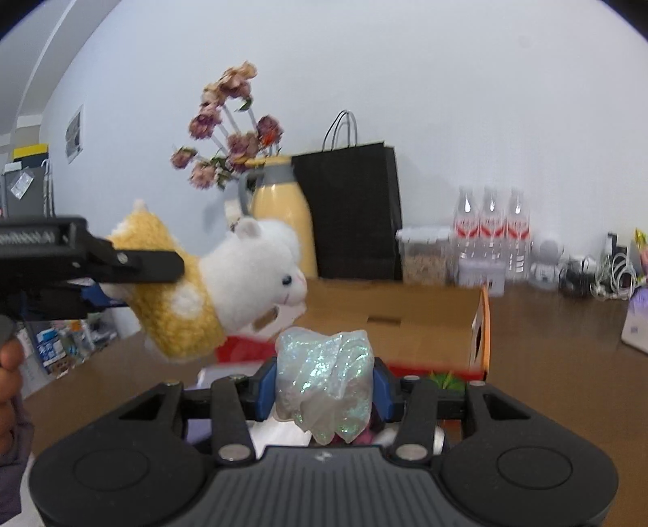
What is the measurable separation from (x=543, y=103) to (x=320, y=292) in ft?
2.302

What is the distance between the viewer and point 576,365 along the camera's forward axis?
289mm

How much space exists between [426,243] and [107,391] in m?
0.637

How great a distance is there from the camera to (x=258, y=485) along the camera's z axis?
0.046 meters

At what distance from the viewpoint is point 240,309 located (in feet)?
0.596

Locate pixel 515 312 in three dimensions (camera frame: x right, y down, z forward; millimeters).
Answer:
(348, 36, 472)

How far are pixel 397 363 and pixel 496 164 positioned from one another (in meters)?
0.598

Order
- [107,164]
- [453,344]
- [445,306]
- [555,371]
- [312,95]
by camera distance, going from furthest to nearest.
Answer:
[107,164] > [312,95] > [445,306] > [453,344] > [555,371]

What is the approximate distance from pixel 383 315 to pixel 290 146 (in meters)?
0.578

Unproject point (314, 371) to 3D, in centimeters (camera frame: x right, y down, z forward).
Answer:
(-0.4, 3.2, 12.1)

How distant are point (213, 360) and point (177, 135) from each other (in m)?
0.974

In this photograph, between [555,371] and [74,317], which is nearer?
[74,317]

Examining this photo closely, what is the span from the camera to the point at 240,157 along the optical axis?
63.2 cm

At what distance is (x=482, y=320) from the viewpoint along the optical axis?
1.078 feet

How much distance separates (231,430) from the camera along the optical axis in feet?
0.209

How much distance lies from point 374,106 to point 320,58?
22.6cm

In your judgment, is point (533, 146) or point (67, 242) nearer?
point (67, 242)

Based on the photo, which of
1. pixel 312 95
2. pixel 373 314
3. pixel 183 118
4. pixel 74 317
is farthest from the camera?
pixel 183 118

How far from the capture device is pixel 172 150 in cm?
98.7

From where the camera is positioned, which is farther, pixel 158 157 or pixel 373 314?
pixel 158 157

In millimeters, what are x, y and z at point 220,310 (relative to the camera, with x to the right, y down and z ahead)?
(-63, 11, 176)

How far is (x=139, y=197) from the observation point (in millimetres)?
1154

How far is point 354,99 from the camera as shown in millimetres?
673
